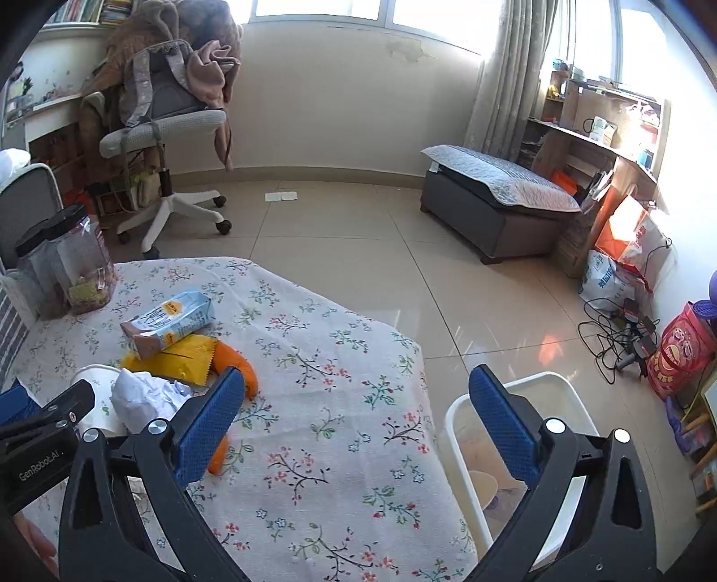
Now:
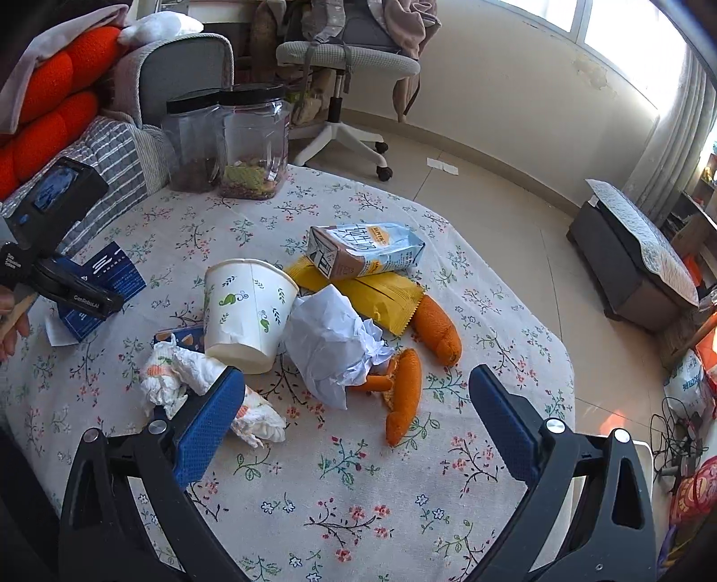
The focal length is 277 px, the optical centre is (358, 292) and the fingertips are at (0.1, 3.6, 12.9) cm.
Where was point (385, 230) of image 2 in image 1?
[178, 301]
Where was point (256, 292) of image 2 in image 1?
[96, 388]
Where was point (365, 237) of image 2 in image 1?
[161, 314]
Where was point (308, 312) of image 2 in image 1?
[117, 393]
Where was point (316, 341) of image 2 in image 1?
[127, 411]
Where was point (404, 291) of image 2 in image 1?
[200, 347]
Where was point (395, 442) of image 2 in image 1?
[217, 471]
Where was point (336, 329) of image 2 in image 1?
[133, 399]
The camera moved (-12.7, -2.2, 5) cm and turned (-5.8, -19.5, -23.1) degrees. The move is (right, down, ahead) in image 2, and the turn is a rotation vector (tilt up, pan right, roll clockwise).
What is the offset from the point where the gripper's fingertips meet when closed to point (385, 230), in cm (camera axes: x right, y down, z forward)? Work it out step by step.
Match in image 1: (178, 301)
Lens distortion: too large to triangulate
Estimated depth ≈ 29.4 cm
Right of the camera ≈ 2.9 cm
Down from the camera ≈ -6.8 cm
Offset = (right, down, depth) - fingertips = (2.9, -6.8, 29.4) - (0.1, 3.6, 12.9) = (2.8, -10.4, 16.5) cm
Would the fingertips close on that exact spot? no
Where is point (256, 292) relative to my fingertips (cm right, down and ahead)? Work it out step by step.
Match in image 1: (96, 388)
Lens distortion: too large to triangulate
Estimated depth ≈ 20.1 cm
Right of the camera ≈ -7.8 cm
Down from the camera ≈ -0.1 cm
Offset = (right, down, depth) - fingertips = (-7.8, -0.1, 20.1) - (0.1, 3.6, 12.9) = (-7.9, -3.7, 7.2) cm
Would the fingertips close on that exact spot? no
